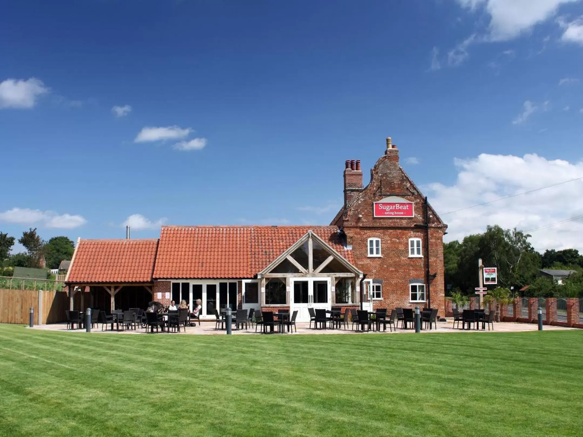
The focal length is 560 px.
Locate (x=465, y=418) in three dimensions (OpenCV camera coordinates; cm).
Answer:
(239, 275, 773)

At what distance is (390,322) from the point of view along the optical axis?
22272mm

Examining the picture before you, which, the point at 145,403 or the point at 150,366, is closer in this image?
the point at 145,403

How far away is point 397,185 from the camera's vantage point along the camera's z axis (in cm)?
3268

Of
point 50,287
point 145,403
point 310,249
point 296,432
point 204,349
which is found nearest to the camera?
point 296,432

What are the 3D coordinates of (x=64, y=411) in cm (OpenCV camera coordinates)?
(-322, 274, 785)

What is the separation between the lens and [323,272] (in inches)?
1135

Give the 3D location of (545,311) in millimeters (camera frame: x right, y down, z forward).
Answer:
(12668, 4634, 28203)

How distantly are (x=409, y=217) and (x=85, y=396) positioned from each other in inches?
1018

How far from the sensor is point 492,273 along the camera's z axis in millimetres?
28919

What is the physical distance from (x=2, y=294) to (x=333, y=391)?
73.7 feet

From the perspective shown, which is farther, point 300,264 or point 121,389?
point 300,264

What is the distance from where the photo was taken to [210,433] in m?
6.94

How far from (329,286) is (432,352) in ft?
46.9

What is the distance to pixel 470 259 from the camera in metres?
72.0

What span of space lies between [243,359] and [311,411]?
513cm

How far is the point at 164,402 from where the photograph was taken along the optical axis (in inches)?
335

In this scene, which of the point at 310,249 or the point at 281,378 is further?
the point at 310,249

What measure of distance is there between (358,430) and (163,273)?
23671 mm

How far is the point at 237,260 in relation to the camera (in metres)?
30.5

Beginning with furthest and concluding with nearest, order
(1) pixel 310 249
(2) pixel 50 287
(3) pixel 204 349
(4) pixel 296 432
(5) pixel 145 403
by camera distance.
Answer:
(2) pixel 50 287 > (1) pixel 310 249 > (3) pixel 204 349 > (5) pixel 145 403 > (4) pixel 296 432

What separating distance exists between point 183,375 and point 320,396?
306cm

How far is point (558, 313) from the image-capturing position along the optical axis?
2700 cm
